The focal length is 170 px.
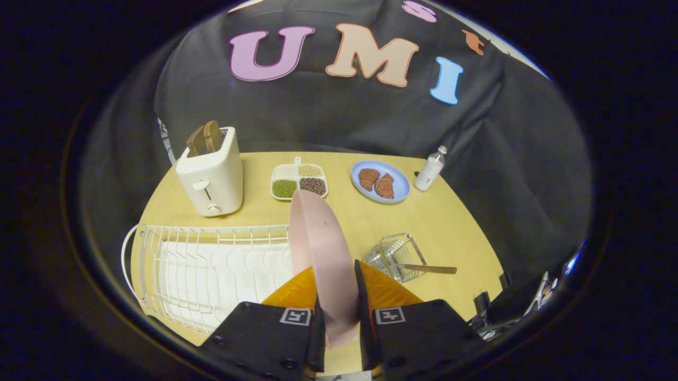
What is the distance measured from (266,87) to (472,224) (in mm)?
1024

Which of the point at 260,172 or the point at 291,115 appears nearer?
the point at 260,172

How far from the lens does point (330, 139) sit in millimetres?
753

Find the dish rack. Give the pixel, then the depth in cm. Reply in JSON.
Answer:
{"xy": [212, 270], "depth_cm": 24.6}

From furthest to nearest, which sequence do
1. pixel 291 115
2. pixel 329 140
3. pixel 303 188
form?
pixel 329 140 > pixel 291 115 > pixel 303 188

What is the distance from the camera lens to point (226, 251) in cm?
28.9

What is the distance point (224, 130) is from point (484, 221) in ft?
4.744

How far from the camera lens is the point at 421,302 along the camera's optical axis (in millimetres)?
65

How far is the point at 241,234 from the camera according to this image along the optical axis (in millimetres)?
330

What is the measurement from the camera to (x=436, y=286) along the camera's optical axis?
332 millimetres

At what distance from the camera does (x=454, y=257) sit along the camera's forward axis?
413 millimetres

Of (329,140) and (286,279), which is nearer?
(286,279)

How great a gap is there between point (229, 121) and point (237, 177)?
1.287ft

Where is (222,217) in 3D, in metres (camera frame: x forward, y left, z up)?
(0.358, 0.301, -0.057)

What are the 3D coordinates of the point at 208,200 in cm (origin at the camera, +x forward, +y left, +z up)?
(29.9, 29.4, -0.7)

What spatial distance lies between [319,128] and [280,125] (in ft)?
0.554

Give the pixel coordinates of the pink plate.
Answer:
(317,233)

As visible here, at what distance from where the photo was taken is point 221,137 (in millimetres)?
319

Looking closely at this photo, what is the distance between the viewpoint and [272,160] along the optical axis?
57.9cm
